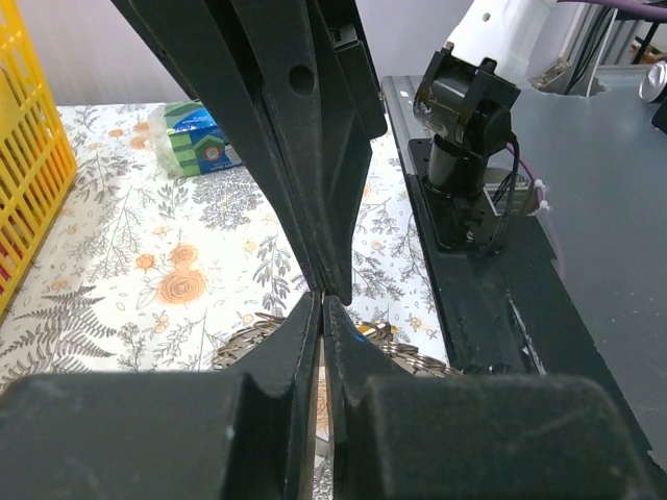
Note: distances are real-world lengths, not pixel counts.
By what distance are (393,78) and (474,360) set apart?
0.508 m

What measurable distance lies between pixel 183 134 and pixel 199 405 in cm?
48.1

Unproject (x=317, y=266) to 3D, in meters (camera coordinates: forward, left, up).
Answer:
(0.149, 0.003, -0.004)

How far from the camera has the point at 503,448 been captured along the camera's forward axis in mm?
30

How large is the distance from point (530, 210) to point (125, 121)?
1.863 feet

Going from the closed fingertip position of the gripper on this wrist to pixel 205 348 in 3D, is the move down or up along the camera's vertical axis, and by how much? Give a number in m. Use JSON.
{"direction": "down", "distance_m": 0.062}

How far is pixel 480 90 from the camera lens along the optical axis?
1.138 ft

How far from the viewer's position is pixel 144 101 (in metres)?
0.675

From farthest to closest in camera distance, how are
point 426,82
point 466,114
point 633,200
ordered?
point 633,200 > point 426,82 > point 466,114

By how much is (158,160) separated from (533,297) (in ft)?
1.528

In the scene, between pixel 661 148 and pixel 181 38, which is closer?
pixel 181 38

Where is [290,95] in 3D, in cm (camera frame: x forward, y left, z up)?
(13.3, 1.1, 5.2)

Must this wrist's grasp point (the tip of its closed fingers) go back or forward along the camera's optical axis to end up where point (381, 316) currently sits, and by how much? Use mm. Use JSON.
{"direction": "forward", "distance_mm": 211}

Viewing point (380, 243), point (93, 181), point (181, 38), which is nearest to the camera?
point (181, 38)

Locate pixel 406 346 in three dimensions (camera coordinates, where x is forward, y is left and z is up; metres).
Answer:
(0.335, -0.067, -0.076)

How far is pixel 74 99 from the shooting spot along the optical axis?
26.27 inches

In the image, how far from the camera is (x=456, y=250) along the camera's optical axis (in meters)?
0.412

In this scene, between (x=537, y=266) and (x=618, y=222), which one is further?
(x=618, y=222)

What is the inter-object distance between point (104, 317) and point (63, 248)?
116 millimetres

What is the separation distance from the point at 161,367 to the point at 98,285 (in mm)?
120

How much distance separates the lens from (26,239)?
39.7 centimetres

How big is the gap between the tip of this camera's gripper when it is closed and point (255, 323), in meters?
0.221

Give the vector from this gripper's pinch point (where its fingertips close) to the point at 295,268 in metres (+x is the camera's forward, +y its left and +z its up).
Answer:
(0.252, 0.028, 0.004)

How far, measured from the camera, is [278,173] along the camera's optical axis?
0.465 ft

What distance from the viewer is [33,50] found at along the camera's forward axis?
0.412 m

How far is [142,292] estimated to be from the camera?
384 mm

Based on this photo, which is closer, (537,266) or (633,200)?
(537,266)
